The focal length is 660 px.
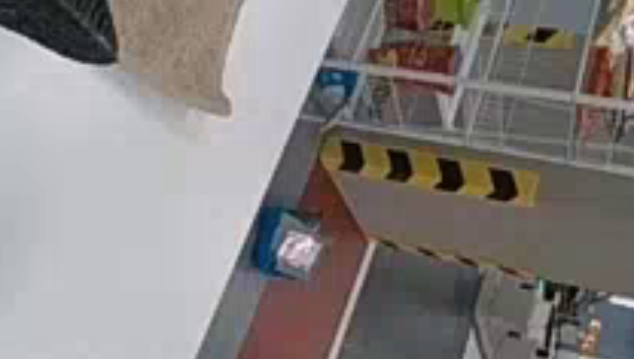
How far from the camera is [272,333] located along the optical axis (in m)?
2.429

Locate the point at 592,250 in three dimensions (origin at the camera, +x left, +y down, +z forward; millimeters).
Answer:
(-1026, 265, 2364)

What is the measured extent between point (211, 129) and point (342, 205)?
7.991 ft

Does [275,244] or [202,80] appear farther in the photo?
[275,244]

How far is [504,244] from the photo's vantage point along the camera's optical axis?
8.577ft

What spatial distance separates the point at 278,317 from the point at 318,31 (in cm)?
205.3

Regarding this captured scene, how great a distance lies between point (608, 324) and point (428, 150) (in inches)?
341.94

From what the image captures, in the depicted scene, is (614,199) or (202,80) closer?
(202,80)

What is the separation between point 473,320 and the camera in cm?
647.3

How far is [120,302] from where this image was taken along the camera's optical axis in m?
0.360

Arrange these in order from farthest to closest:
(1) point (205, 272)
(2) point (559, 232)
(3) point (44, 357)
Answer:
(2) point (559, 232)
(1) point (205, 272)
(3) point (44, 357)

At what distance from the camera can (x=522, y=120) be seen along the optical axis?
92.13 inches

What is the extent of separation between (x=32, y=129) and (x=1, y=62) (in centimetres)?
3.1

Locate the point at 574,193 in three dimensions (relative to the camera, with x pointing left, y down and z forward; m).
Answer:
(-0.861, 0.045, 2.141)

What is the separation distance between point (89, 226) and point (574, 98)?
4.328 feet

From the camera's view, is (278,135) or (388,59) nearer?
(278,135)

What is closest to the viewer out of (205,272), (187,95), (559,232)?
(187,95)

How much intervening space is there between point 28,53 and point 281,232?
1.858m

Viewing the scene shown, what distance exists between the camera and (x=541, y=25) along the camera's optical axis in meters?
2.447

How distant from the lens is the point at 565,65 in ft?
7.786

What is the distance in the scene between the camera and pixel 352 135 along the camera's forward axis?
8.219 ft

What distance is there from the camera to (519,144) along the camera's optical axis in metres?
2.266

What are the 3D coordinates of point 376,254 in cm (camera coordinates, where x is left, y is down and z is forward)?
(-30.7, 38.1, 334.6)
